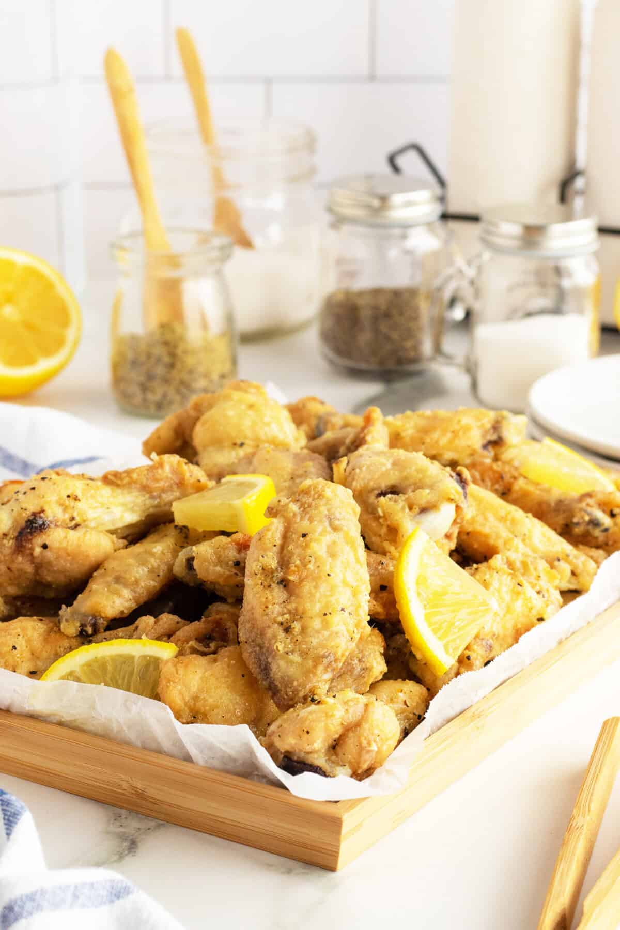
- bigger one? the silver jar lid located at <385, 200> vs the jar of black pepper located at <383, 275>
Options: the jar of black pepper | the silver jar lid
- the jar of black pepper
- The small glass jar located at <262, 210>, length end to end?
Options: 22.9 cm | 10.9 cm
- 10.9 cm
- I'd like the distance from the camera to the small glass jar located at <262, 210>.
Options: 87.4 cm | 48.7 cm
- 87.4 cm
